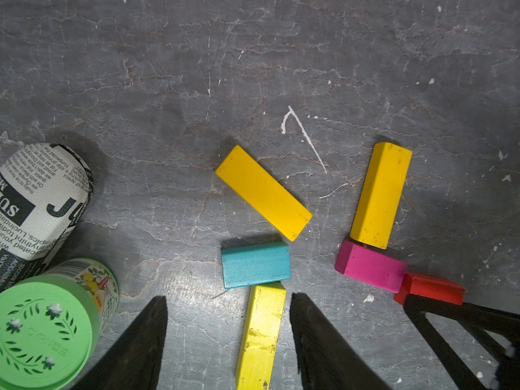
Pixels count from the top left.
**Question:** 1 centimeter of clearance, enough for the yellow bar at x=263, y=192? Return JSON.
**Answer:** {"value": false}

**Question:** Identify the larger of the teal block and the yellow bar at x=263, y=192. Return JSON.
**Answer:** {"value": "yellow bar"}

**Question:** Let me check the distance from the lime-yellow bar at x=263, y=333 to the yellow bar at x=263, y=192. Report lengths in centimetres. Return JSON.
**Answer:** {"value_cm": 11.8}

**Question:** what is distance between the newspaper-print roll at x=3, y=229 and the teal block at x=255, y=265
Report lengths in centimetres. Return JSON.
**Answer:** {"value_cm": 18.3}

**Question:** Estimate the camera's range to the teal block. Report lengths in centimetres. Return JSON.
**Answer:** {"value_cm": 19.2}

